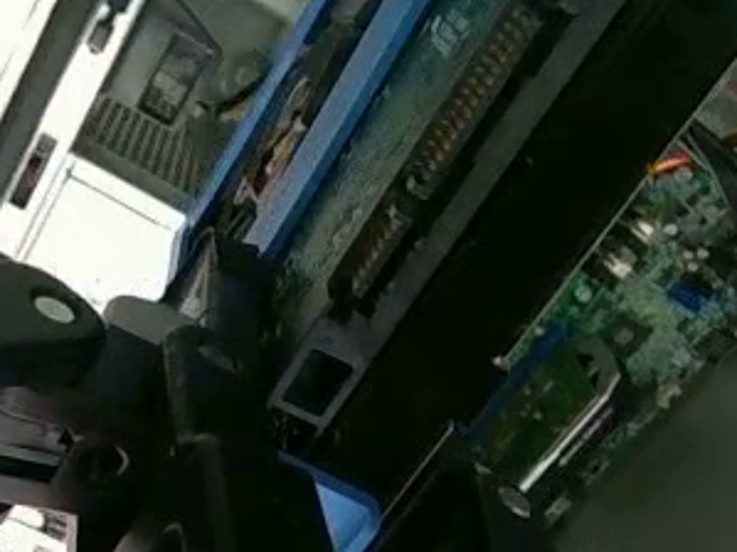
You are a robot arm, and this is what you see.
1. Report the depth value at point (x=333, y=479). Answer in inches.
Roughly 4.9 inches
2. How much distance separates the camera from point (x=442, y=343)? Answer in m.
Roughly 0.123 meters
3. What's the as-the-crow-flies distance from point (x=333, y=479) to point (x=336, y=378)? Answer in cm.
Roughly 1.3 centimeters
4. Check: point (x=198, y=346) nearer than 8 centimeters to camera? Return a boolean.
False
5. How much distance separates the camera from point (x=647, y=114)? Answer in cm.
Roughly 11.4 centimeters
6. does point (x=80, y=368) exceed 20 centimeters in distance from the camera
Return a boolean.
False
